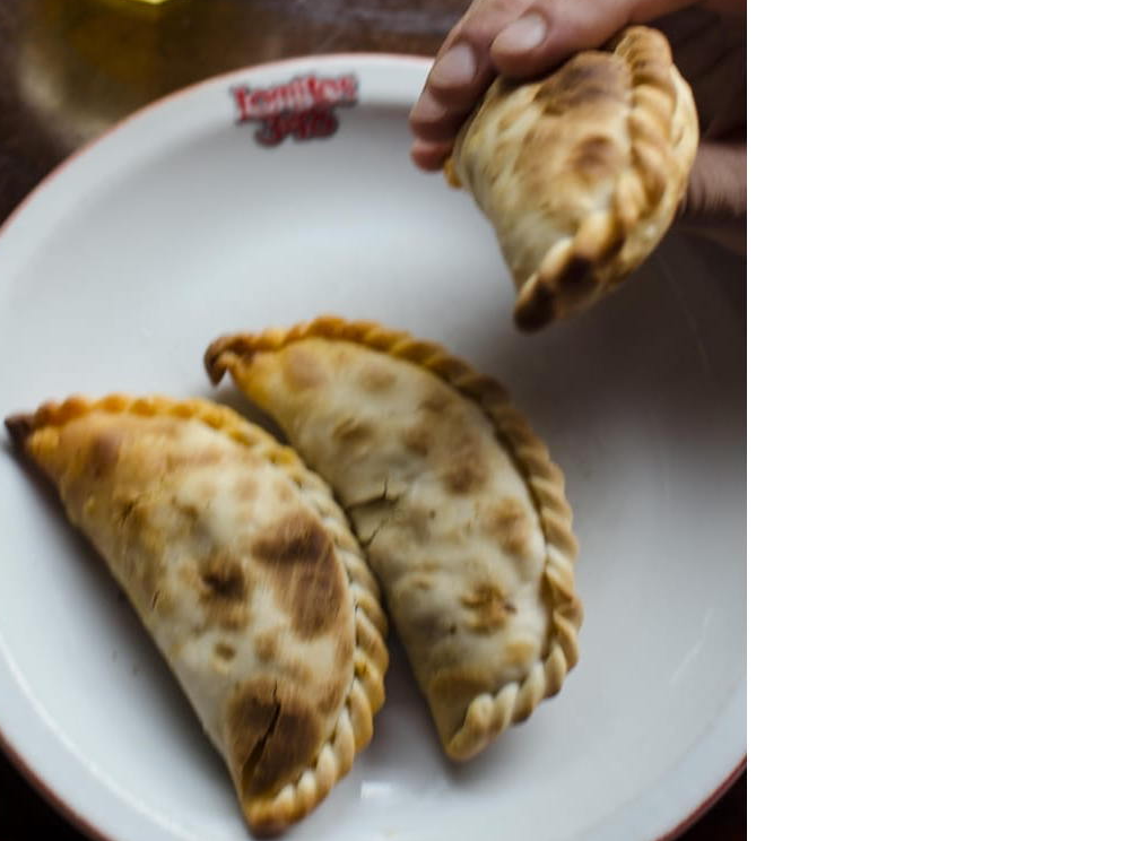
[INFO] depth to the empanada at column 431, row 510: 460 millimeters
